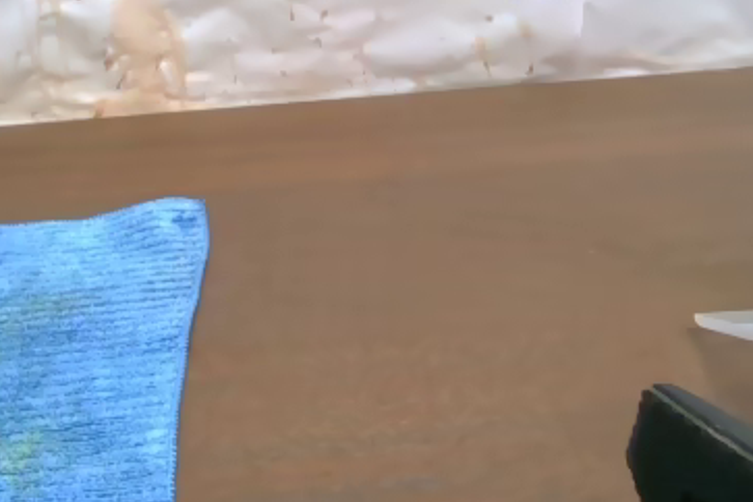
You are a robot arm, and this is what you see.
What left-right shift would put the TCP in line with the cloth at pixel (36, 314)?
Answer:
Estimate: 15.8 centimetres to the left.
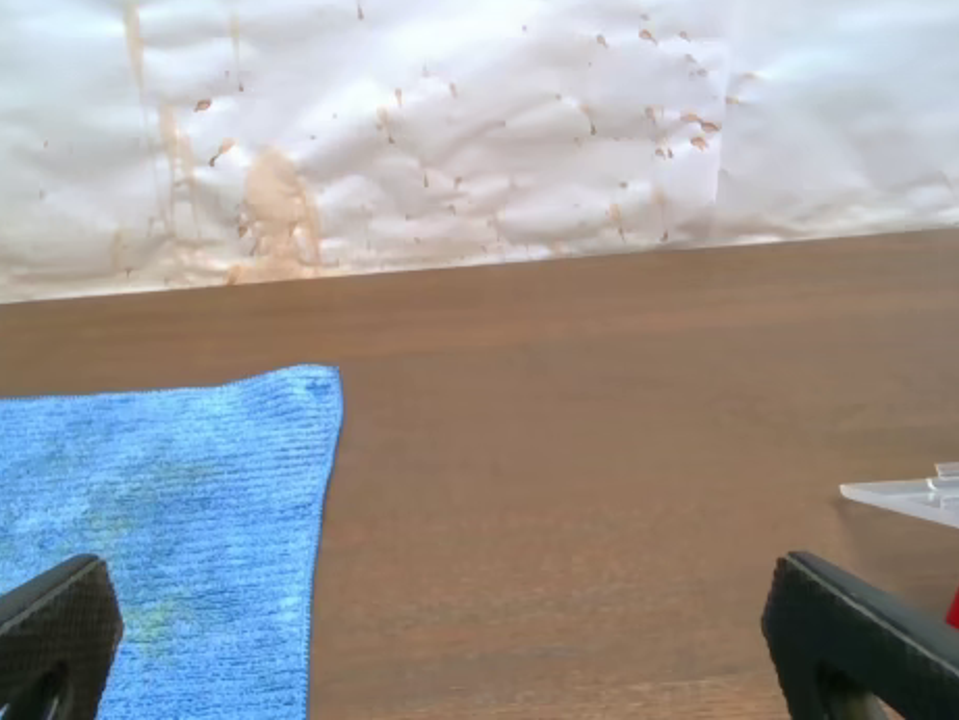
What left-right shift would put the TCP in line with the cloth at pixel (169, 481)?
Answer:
Estimate: 15.8 centimetres to the left.
